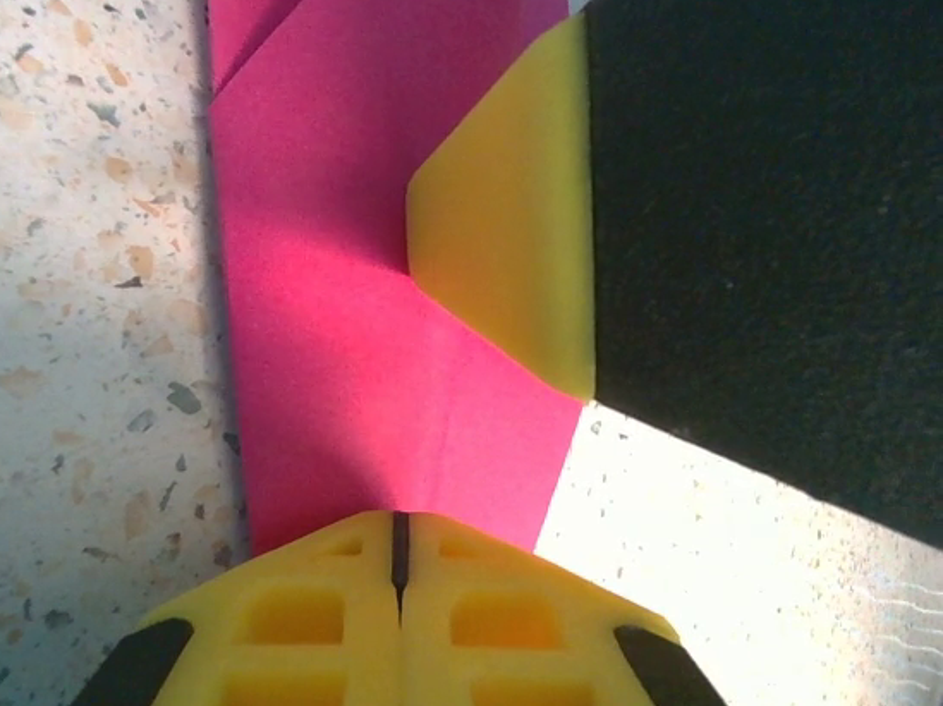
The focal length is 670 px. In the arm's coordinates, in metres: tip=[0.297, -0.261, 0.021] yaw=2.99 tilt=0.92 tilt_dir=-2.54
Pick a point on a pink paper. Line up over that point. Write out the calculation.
Pink paper: pixel (377, 406)
Spot straight below the gripper: (348, 533)
Error right in the picture ≈ 0.000 m
Error up in the picture ≈ 0.019 m
Picture right, in the arm's axes = (cos(yaw), sin(yaw)) = (cos(2.99), sin(2.99)) = (-0.989, 0.151)
Picture up, in the arm's axes = (-sin(yaw), cos(yaw)) = (-0.151, -0.989)
Move = error right × picture right + error up × picture up = 0.000 × (-0.989, 0.151) + 0.019 × (-0.151, -0.989) = (-0.003, -0.019) m
Target = tip + move = (0.297, -0.261) + (-0.003, -0.019) = (0.294, -0.280) m
Length of the move = √((-0.003)² + (-0.019)²) = 0.019 m
Lined up already (within 0.02 m)? 0.019 < 0.02, so yes
